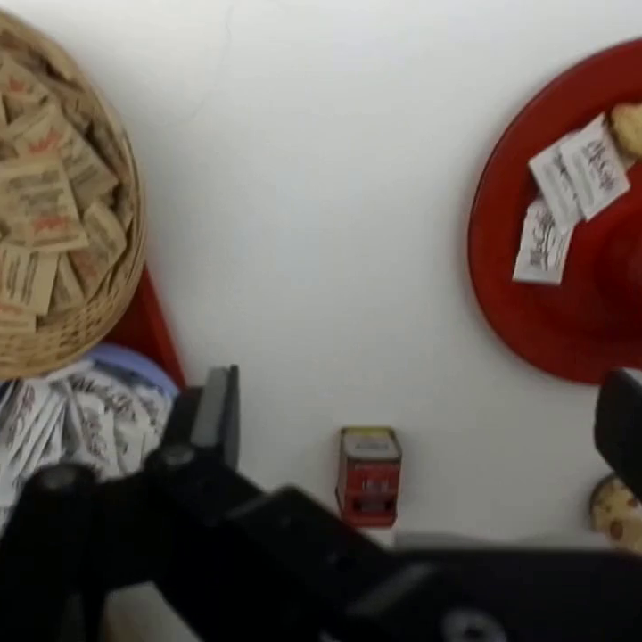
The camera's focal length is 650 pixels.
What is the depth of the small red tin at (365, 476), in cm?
50.6
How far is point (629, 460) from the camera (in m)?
0.15
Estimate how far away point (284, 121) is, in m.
0.45
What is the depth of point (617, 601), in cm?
8.7
